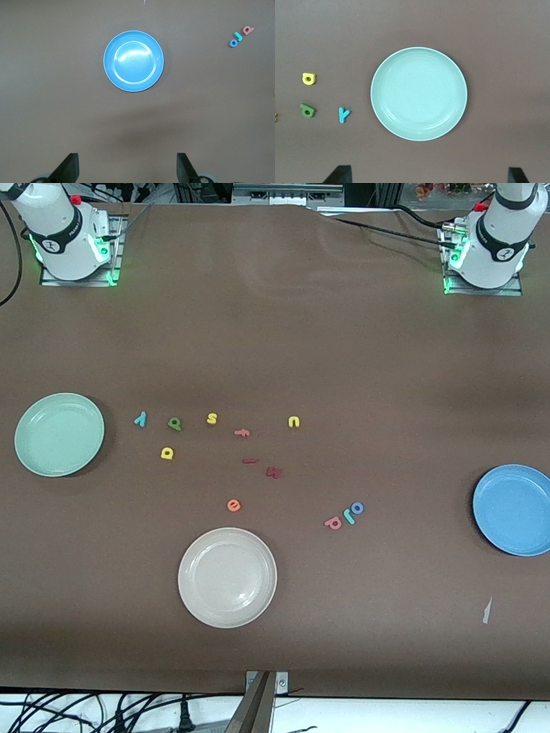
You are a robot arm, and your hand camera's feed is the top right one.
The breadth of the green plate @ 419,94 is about 20.0 cm.
